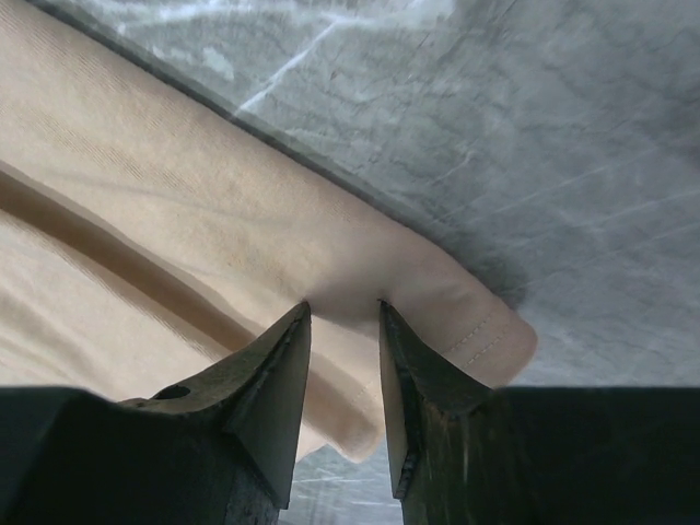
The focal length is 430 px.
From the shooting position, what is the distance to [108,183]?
131mm

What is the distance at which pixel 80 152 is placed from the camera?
0.405 feet

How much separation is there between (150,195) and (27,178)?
45 millimetres

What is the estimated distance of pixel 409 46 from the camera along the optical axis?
9.8 centimetres

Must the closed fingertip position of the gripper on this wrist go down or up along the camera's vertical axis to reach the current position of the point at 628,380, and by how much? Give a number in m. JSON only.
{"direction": "down", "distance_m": 0.030}

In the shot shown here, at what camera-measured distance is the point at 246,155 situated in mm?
117

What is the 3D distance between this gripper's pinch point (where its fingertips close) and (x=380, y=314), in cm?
1.3

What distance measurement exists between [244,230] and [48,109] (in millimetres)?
61

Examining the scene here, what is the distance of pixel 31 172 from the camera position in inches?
5.33

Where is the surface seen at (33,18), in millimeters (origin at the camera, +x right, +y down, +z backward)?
(-78, -58, -103)

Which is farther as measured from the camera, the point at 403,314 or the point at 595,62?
the point at 403,314

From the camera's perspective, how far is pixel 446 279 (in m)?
0.14

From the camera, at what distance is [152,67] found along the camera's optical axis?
0.11 m

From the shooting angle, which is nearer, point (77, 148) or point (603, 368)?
point (77, 148)

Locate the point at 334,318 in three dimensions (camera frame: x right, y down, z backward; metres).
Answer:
(-0.009, 0.022, -0.160)

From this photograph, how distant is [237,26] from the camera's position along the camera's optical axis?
101 mm

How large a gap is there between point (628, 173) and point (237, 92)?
0.10m

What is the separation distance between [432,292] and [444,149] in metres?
0.05

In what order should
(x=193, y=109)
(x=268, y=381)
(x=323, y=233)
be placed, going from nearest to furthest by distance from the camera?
(x=268, y=381) < (x=193, y=109) < (x=323, y=233)

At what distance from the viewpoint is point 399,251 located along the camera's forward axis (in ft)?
0.45

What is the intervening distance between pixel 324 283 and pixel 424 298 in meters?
0.04

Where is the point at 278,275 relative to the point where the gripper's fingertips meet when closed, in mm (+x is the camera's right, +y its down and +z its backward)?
(-23, -13, -1)

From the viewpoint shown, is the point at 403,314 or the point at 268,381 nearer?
the point at 268,381

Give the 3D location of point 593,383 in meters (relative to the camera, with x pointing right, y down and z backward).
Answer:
(0.097, 0.051, -0.176)

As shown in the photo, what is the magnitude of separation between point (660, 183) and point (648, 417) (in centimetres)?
10.2

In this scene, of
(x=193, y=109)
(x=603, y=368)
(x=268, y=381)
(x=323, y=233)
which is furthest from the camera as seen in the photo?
(x=603, y=368)

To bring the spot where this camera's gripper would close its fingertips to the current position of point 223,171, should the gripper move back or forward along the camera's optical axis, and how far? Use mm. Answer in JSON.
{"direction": "back", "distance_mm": 29}
